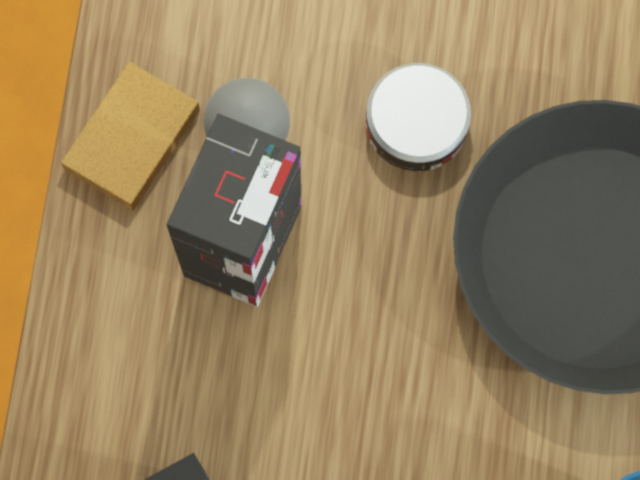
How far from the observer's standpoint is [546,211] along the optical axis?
133.0 centimetres

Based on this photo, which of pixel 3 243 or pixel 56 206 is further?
pixel 3 243

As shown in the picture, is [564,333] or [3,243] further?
[3,243]

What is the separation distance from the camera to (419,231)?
4.361 ft

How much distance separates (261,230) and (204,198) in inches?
1.86

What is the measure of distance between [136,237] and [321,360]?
182 mm

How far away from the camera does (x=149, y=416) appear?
4.235 feet

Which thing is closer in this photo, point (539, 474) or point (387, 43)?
point (539, 474)

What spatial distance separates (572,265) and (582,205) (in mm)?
52

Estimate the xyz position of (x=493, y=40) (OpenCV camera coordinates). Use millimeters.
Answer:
(147, -169, 1370)

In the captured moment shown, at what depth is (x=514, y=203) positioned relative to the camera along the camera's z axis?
52.42 inches

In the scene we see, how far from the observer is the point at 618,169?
1339 millimetres

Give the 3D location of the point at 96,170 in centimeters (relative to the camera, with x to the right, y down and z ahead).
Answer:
(-18.2, -5.6, 131.8)

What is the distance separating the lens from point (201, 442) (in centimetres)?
128.6

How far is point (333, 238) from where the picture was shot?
4.355 feet

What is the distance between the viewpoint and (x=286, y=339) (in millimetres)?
1307

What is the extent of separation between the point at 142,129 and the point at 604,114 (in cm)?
37.7
